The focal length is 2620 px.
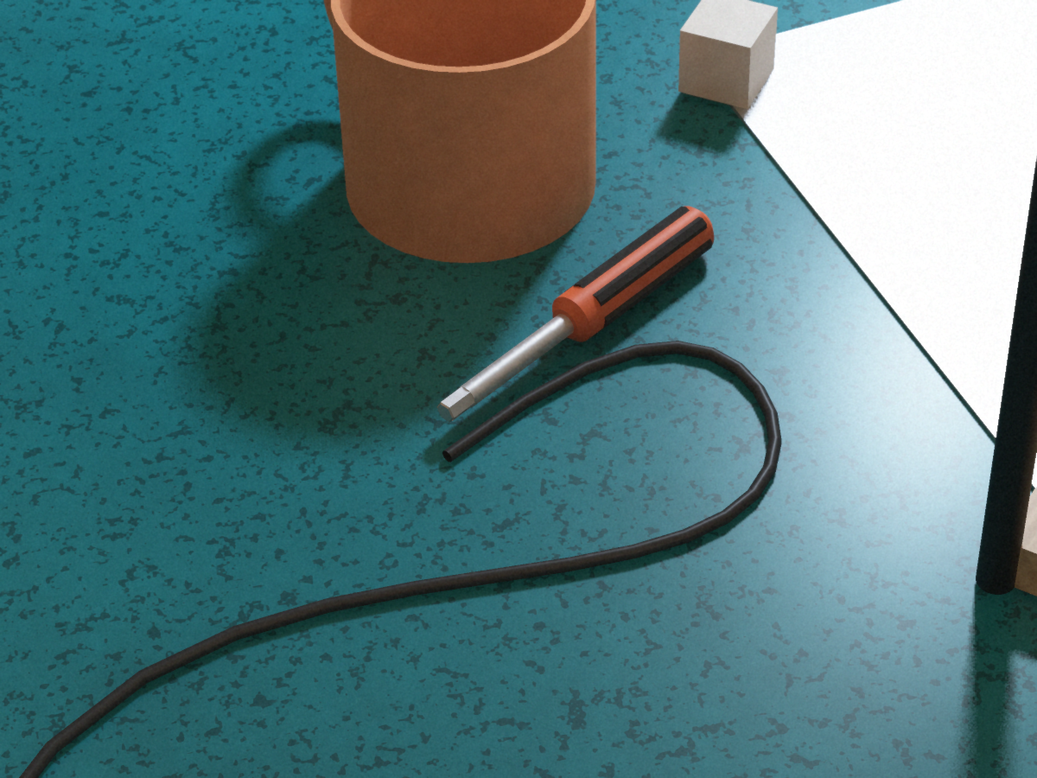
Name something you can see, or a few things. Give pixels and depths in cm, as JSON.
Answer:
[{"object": "screwdriver", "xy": [597, 299], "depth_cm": 86.3}]

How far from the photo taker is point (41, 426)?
848 mm

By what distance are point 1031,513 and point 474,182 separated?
221 mm

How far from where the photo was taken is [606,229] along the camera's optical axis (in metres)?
0.915

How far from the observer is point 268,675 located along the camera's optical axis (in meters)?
0.768

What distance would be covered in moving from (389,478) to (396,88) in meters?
0.131

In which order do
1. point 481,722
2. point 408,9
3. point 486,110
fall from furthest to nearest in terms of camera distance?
point 408,9 > point 486,110 > point 481,722

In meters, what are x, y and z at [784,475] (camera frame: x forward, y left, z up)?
(0.824, -0.084, -0.027)

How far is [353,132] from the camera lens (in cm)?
89.3

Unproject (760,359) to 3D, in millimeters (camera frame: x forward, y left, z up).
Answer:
(864, -80, 10)

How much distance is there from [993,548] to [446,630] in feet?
0.536

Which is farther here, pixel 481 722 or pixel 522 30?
pixel 522 30

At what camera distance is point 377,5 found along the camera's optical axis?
36.11 inches

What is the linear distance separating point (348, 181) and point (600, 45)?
5.22 inches

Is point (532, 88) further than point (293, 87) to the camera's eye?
No

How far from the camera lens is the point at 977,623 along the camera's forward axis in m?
0.777

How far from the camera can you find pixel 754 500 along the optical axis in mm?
814

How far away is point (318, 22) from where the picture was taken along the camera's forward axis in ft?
3.316
